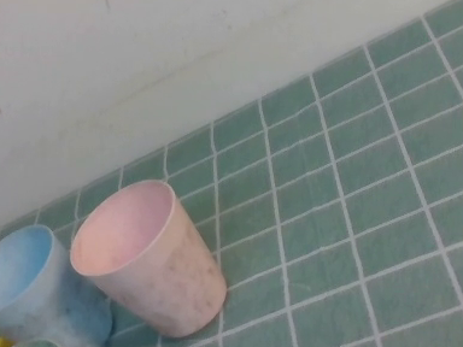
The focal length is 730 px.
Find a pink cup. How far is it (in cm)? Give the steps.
Position in the image: (132, 237)
Endpoints: (96, 207), (221, 304)
Size in pixels = √((221 - 96)² + (304 - 207)²) = 158 px
True size ≈ 10.3 cm
Depth = focal length · true size / size in pixels = 730 · 10.3 / 158 = 47.6 cm
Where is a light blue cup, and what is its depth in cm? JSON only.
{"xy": [24, 292], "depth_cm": 44.4}
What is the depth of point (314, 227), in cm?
46.1
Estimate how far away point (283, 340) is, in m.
0.414
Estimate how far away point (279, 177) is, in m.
0.513
